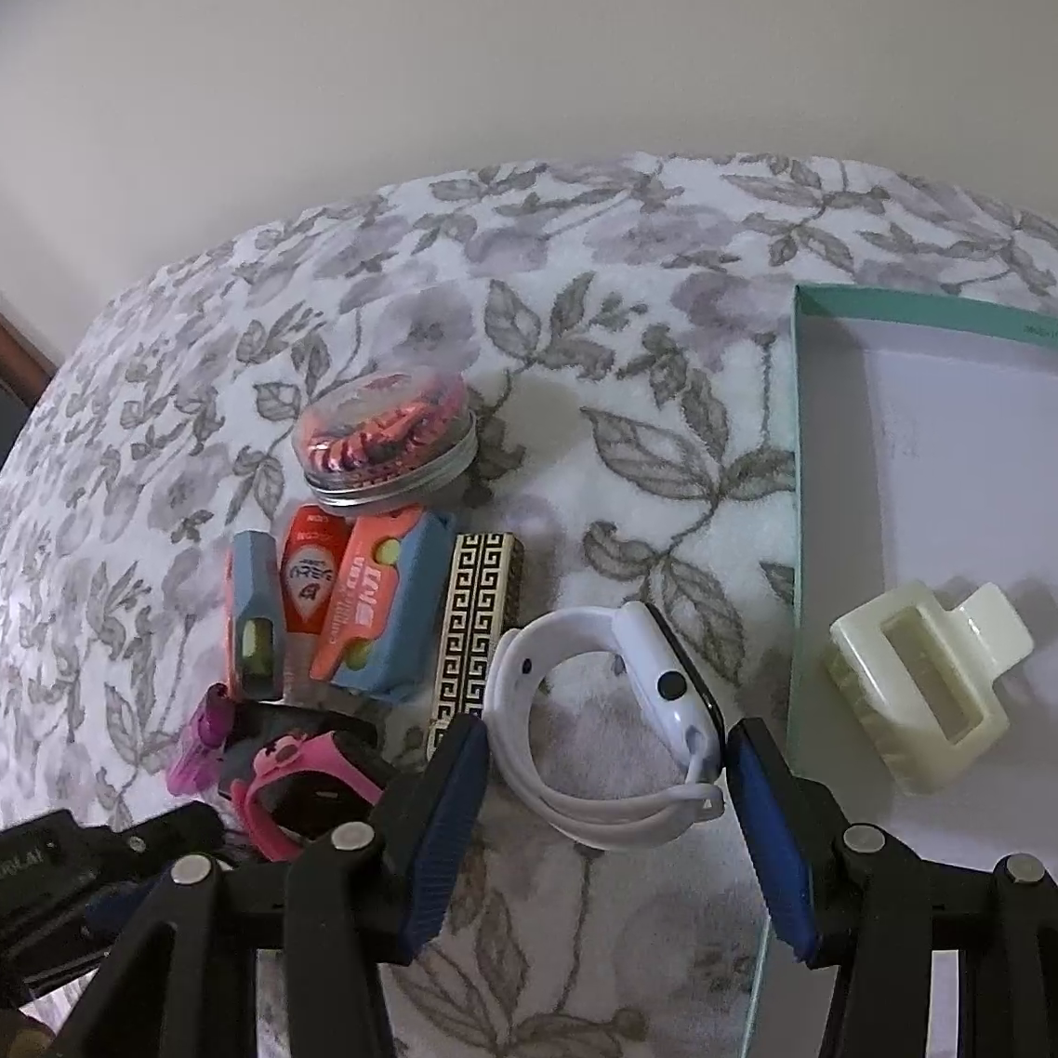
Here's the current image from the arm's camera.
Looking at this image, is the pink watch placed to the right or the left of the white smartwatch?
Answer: Left
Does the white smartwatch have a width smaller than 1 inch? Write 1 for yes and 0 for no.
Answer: 0
